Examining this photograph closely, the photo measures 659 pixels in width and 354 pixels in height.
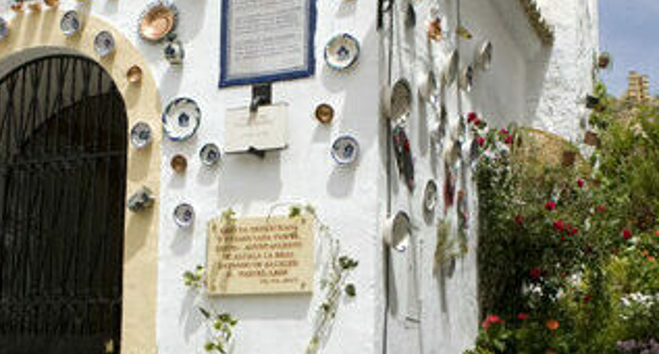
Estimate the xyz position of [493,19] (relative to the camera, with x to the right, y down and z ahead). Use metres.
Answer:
(1.48, -1.42, 9.43)

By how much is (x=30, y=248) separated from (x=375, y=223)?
8.90 ft

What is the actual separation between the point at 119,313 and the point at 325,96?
2061mm

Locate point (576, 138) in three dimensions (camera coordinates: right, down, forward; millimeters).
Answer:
(2842, -445, 12082)

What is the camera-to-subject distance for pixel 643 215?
13.7m

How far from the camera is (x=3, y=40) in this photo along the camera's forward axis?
7050 millimetres

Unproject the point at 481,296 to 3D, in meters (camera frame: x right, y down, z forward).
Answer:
(1.23, 0.97, 8.47)

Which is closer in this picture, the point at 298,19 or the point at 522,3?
the point at 298,19

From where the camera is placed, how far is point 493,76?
9367 millimetres

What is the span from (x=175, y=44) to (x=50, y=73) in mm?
1388

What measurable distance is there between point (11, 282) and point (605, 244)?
4874mm

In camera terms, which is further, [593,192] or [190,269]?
[593,192]

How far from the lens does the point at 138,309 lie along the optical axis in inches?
247

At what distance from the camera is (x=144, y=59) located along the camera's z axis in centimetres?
657

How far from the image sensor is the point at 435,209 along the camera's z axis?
23.0ft

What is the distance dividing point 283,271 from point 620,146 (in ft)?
31.1

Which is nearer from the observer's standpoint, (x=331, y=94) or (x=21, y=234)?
(x=331, y=94)

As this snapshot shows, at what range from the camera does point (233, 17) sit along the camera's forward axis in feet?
20.8

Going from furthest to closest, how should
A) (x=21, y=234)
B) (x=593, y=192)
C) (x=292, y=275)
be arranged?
1. (x=593, y=192)
2. (x=21, y=234)
3. (x=292, y=275)

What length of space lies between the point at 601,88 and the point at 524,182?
5.79 m

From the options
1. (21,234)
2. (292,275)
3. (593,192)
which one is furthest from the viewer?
(593,192)

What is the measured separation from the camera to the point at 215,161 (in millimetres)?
6219

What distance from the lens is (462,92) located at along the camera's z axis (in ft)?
25.9
